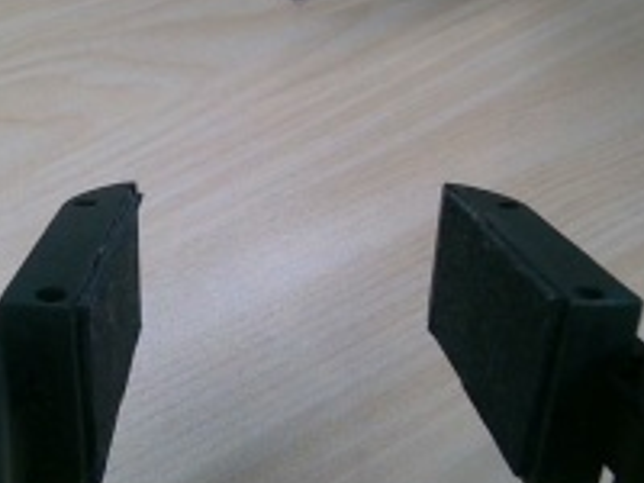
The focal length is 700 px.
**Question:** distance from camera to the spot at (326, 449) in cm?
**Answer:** 13.8

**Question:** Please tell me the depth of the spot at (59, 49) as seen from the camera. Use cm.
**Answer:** 19.1

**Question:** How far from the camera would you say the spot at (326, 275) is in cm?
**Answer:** 16.1

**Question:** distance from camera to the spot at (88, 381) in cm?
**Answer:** 7.7

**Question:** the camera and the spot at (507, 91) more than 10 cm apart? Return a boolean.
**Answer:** true

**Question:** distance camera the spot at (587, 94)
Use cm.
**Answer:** 20.7

